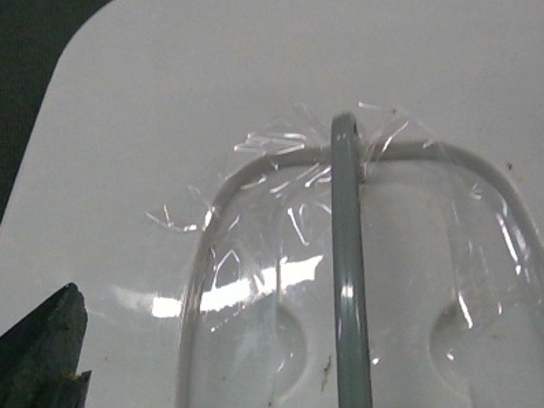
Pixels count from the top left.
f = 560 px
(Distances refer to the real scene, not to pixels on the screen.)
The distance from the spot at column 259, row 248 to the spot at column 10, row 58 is 16 cm.
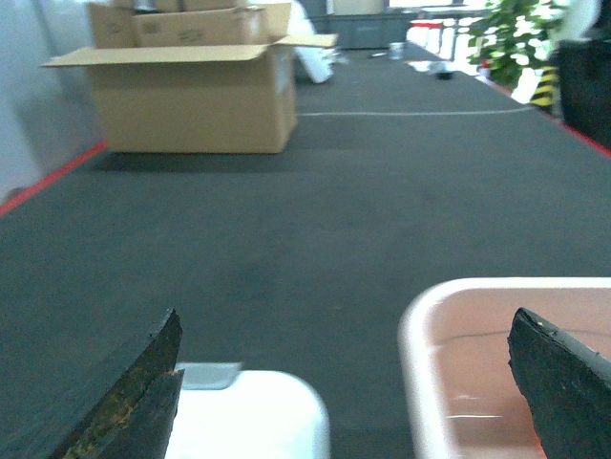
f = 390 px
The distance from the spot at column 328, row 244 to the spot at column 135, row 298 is 29 cm.
